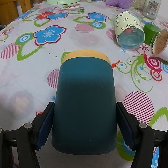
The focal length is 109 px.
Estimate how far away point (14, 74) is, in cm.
17.2
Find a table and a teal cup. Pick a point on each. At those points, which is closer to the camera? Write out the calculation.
Table: at (15, 64), depth ≈ 18.7 cm
Teal cup: at (84, 103), depth ≈ 9.2 cm
Compare the depths: 9.2 < 18.7
Closer: teal cup
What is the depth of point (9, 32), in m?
0.267
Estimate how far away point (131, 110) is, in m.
0.144
